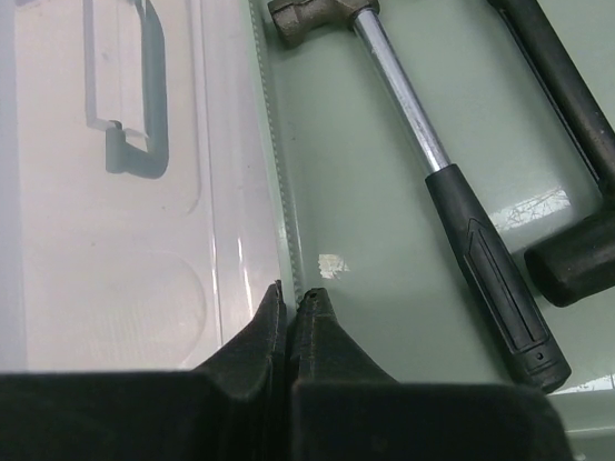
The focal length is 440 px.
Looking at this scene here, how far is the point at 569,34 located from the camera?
0.17 m

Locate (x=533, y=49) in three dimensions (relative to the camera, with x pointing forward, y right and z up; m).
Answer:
(0.163, 0.086, 0.069)

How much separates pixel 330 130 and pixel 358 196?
1.26 inches

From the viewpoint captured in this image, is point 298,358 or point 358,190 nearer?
point 298,358

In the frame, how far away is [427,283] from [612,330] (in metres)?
0.07

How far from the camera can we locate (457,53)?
182 mm

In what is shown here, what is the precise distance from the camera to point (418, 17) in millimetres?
189

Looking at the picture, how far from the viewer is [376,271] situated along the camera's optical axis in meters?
0.18

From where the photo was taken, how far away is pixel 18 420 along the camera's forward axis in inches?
1.26

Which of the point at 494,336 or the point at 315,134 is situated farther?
the point at 315,134

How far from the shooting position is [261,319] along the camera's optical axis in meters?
0.11

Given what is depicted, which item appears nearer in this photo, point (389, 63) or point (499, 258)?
point (499, 258)

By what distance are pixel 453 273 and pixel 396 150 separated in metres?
0.06

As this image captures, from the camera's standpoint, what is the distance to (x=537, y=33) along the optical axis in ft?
0.53

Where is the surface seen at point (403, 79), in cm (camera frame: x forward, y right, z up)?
(17.5, 3.8, 6.1)

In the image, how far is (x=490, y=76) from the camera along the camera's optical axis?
17.7 cm

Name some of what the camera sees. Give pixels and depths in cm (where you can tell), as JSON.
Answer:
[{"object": "lid", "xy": [97, 192]}, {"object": "top tray", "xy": [341, 192], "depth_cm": 18.5}]

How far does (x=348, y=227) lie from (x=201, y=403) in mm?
149
